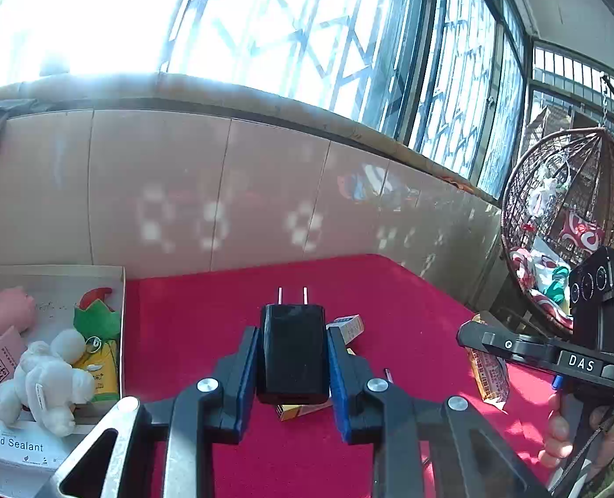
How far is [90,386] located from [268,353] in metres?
0.164

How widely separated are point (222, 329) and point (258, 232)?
199mm

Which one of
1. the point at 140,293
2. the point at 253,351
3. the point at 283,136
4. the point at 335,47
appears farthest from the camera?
the point at 335,47

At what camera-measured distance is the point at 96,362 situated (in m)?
0.177

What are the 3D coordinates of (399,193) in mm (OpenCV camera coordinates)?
(248, -151, 685)

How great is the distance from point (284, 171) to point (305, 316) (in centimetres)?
36.9

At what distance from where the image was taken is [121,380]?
0.169 meters

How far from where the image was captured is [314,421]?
23.0 cm

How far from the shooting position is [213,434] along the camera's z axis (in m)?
0.062

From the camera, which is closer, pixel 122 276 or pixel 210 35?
pixel 122 276

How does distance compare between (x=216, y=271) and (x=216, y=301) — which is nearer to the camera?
(x=216, y=301)

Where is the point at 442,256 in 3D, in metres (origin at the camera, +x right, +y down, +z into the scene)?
(0.609, 0.027, 1.108)

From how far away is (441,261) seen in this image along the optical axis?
44.45 inches

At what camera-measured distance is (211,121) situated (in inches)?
13.25

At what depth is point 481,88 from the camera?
46.01 inches

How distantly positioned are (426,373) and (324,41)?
32.04 inches

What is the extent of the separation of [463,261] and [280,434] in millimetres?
1503

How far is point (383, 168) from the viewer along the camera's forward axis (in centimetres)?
60.4

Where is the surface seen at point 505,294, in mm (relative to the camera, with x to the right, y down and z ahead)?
(1552, 331, 1672)

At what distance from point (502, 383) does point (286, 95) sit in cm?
70.7

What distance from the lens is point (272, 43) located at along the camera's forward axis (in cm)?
52.4

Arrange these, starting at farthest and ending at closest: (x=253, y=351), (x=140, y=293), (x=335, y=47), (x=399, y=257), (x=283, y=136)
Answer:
(x=399, y=257) > (x=335, y=47) > (x=283, y=136) > (x=140, y=293) > (x=253, y=351)

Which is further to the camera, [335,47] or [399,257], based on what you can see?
[399,257]
